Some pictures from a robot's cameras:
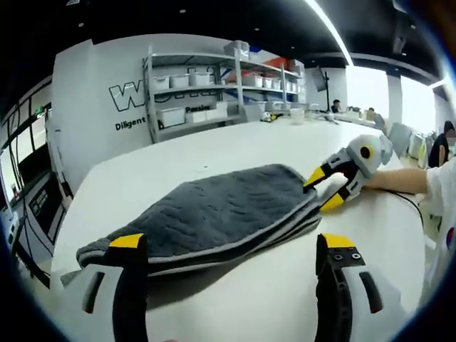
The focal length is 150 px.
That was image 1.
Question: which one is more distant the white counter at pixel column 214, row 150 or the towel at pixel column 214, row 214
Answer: The white counter.

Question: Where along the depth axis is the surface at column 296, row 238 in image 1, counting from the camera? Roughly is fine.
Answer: 18 cm.

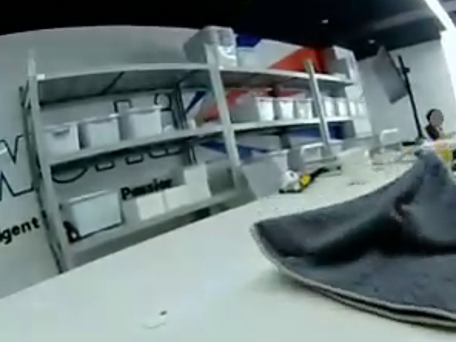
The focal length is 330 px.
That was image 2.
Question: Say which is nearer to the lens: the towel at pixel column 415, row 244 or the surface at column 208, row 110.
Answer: The towel at pixel column 415, row 244.

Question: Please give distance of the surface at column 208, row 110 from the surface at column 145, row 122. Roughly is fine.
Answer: 117 cm.

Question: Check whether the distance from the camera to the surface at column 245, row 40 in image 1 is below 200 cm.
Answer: Nope.

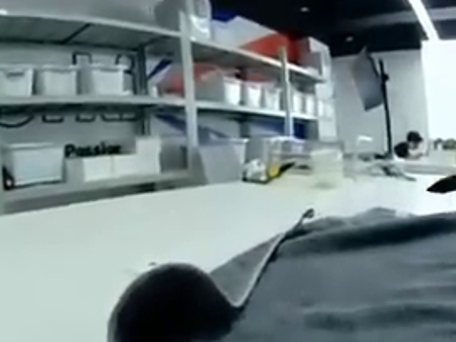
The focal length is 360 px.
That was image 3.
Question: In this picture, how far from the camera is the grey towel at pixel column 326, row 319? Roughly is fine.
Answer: 27 cm.

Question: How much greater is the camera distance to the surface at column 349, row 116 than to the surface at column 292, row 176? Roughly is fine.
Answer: 428 cm.

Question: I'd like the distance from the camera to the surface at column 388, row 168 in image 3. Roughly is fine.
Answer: 175 cm.

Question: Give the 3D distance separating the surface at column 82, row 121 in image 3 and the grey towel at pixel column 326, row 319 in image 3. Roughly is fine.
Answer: 277 cm.

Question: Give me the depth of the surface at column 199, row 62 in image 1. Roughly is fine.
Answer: 221 cm.

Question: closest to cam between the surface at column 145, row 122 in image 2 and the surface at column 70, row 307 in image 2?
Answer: The surface at column 70, row 307 in image 2.

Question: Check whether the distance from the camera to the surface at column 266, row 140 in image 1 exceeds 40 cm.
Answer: Yep.

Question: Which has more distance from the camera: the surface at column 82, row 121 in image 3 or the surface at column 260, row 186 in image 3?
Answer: The surface at column 82, row 121 in image 3.

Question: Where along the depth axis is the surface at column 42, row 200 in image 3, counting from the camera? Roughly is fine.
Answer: 237 cm.

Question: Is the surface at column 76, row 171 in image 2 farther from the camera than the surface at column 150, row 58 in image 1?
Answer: Yep.

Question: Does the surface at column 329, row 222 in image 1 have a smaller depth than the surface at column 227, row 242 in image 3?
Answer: Yep.

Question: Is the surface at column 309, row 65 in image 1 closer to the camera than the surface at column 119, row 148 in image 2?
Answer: Nope.

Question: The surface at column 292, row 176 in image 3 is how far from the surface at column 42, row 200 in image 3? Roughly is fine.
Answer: 181 cm.

